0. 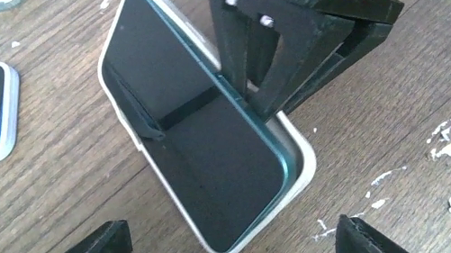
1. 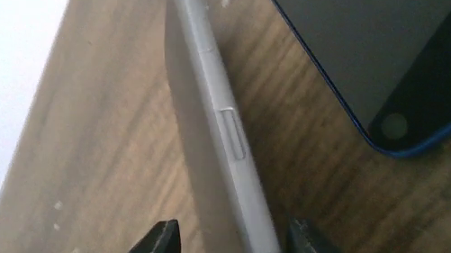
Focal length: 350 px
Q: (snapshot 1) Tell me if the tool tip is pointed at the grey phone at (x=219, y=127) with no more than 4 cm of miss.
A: yes
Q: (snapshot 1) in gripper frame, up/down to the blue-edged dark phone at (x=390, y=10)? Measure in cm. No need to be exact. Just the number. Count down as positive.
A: -6
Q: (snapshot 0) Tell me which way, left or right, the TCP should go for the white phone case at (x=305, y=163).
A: right
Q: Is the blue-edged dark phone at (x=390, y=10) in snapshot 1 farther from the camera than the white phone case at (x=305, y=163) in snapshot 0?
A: no
